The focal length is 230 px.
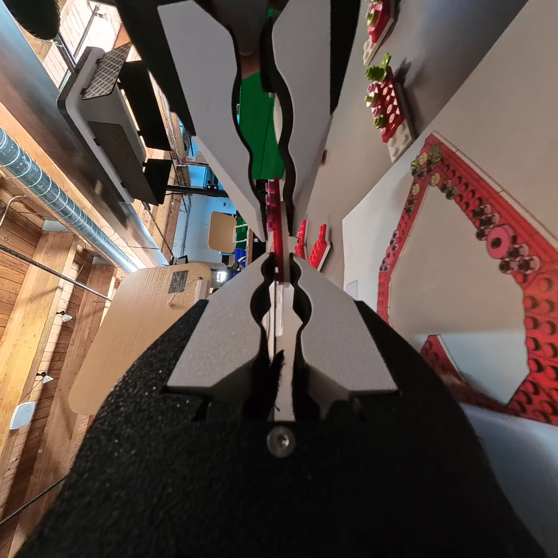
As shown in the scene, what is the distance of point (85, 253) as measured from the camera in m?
4.070

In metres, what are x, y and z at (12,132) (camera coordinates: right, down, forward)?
(-2.371, -1.308, 2.084)

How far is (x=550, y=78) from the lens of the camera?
71mm

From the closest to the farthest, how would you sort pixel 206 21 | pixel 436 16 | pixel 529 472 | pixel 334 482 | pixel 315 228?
pixel 334 482, pixel 529 472, pixel 206 21, pixel 436 16, pixel 315 228

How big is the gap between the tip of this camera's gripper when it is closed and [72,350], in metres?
5.088

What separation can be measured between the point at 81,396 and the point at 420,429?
0.573 m

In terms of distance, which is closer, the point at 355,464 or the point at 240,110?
the point at 355,464

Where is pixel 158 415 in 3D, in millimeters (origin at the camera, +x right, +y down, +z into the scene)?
(-30, 34, 58)

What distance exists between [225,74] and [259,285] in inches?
3.47

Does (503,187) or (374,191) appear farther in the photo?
(374,191)

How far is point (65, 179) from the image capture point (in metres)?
2.697

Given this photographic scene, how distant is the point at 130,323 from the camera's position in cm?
51.9

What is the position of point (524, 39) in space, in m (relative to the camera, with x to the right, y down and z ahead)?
(0.081, -0.079, 0.078)

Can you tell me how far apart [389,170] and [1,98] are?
3217mm

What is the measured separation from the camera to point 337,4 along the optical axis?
92 mm

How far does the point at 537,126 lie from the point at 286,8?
97 mm

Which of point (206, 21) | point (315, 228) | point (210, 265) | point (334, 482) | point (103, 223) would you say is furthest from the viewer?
point (103, 223)

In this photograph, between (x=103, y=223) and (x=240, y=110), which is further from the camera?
(x=103, y=223)

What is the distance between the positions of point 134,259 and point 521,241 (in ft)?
17.674

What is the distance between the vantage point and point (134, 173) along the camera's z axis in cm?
55.9

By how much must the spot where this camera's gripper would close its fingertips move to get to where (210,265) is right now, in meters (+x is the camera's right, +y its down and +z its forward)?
(-0.741, -0.129, 2.392)

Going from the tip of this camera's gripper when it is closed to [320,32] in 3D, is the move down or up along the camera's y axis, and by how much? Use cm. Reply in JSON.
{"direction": "up", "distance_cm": 8.5}

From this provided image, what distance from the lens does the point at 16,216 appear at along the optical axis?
2770 mm

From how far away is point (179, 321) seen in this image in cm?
8.5

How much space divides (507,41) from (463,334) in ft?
0.347

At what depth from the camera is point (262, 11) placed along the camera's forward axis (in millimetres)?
104

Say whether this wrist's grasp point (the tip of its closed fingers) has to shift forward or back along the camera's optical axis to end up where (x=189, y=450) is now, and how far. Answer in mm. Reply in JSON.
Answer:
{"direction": "back", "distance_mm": 104}
